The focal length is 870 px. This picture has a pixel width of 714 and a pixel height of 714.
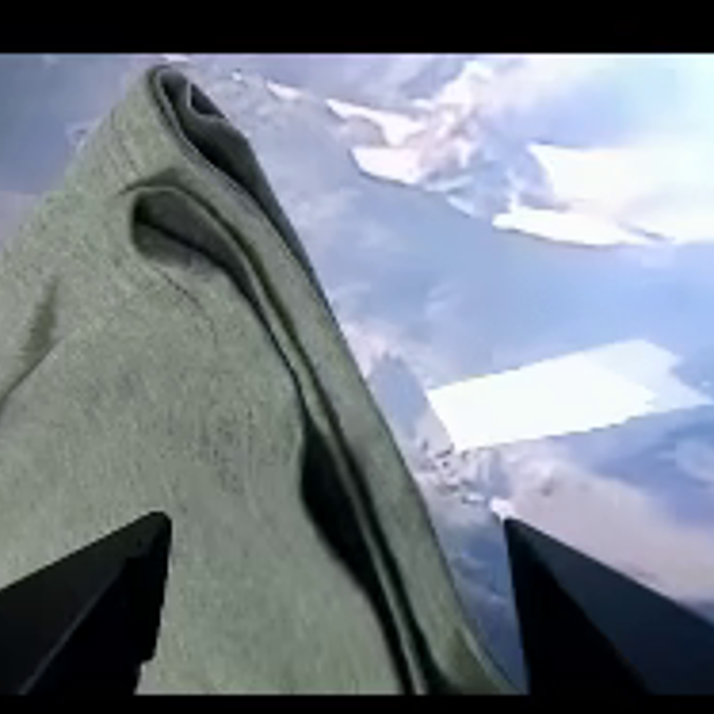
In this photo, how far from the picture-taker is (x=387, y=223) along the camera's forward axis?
232 millimetres

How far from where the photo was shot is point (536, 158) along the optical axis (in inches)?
8.12

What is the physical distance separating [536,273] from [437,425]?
0.165ft

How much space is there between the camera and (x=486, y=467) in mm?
234

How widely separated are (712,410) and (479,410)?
57mm

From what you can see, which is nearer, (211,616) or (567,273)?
(567,273)

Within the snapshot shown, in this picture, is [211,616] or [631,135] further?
[211,616]

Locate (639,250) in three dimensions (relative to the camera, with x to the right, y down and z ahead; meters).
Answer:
(0.062, -0.023, 0.198)

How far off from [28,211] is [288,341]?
12.4cm

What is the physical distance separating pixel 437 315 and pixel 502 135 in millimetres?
48

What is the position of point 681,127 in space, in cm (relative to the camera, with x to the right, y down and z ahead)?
(6.7, -4.7, 18.8)

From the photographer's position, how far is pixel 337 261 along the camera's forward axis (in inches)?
9.55

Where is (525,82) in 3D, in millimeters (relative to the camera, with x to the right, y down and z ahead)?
(37, -61, 204)

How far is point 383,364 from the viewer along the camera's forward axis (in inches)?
9.56

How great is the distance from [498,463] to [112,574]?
0.366 feet

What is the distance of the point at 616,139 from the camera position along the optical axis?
7.71 inches

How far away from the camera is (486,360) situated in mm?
227

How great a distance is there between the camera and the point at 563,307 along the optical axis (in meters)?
0.21

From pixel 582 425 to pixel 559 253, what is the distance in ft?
0.14

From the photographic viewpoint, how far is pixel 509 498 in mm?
232
